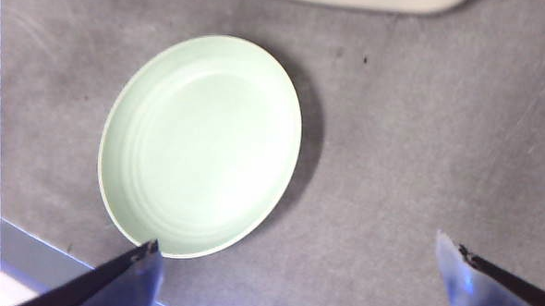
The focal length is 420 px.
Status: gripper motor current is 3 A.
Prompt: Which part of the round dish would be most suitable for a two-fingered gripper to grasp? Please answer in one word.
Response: Rim

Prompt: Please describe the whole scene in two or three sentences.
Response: A pale green, round, shallow dish rests on a mottled grey surface and appears to be empty. Part of a light-coloured object with a rounded edge is visible at the top, and a pale strip crosses the lower left corner. Two gripper fingers extend into view from the bottom of the photo.

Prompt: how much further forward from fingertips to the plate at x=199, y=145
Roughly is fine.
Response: 0.24 metres.

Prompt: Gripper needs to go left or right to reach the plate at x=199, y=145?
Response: Left.

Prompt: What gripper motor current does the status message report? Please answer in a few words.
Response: 3 A

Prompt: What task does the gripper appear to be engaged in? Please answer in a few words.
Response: Possibly approaching a dish to grasp it.

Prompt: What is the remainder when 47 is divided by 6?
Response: The remainder is 5.

